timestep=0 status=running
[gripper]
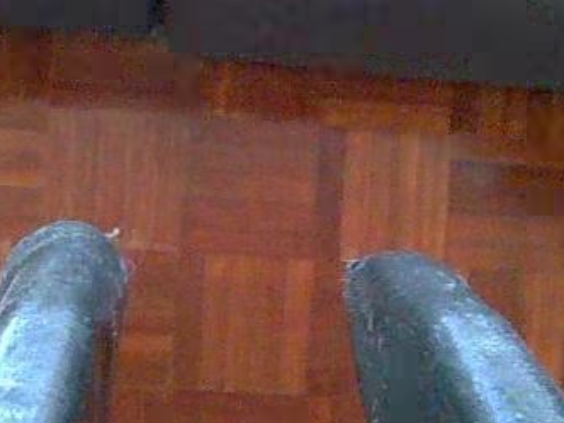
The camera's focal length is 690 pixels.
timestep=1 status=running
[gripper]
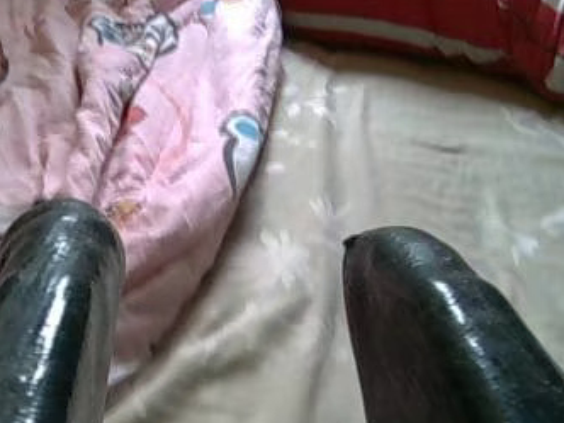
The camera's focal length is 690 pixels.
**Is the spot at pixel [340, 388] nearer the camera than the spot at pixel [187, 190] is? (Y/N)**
Y.

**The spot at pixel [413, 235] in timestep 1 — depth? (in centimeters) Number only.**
9.7

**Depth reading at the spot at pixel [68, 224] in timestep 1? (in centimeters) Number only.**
8.5

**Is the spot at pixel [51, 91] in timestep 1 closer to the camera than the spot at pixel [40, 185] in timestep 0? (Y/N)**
N.

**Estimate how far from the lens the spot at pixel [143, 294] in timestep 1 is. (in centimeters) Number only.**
49.7

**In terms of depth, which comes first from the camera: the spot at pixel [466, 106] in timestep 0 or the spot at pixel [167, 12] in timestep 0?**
spot at pixel [167, 12] in timestep 0

